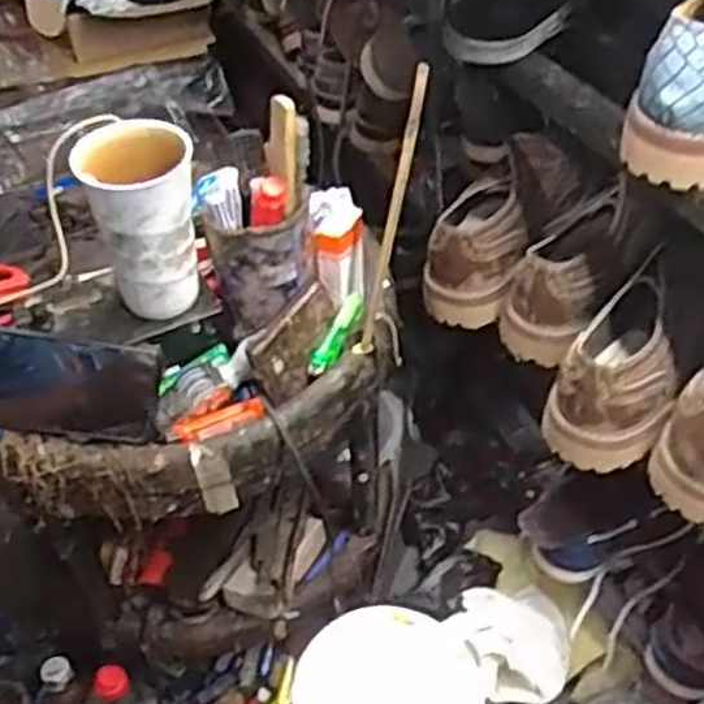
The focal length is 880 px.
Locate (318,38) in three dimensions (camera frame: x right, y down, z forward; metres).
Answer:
(-0.040, -0.369, 1.054)

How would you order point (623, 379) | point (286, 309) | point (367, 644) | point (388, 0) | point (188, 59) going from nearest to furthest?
point (367, 644) < point (623, 379) < point (286, 309) < point (388, 0) < point (188, 59)

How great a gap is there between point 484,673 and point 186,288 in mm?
493

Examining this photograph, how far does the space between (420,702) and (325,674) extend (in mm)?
57

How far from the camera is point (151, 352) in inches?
27.36

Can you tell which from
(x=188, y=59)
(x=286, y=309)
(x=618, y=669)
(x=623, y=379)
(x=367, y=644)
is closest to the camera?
(x=367, y=644)

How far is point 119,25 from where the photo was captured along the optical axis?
1300 mm

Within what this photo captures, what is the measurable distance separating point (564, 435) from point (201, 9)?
3.032 feet

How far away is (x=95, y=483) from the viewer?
26.38 inches

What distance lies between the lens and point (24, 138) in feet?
4.34

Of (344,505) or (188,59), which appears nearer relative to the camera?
(344,505)

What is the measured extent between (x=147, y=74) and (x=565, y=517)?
0.96m

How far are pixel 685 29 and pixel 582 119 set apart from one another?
0.498 feet

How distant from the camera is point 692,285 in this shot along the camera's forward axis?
2.356 ft

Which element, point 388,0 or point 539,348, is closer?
point 539,348

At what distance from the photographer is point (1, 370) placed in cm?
108.3

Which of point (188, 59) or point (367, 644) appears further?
point (188, 59)

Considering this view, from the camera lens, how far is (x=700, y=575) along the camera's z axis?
0.82 m

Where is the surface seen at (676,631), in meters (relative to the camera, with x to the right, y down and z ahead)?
(0.279, 0.241, 0.755)

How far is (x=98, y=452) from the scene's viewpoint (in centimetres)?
66.8

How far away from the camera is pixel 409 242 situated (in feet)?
3.81

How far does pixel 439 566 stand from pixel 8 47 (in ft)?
3.21

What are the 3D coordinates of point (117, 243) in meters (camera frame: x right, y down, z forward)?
(-0.177, -0.081, 0.664)
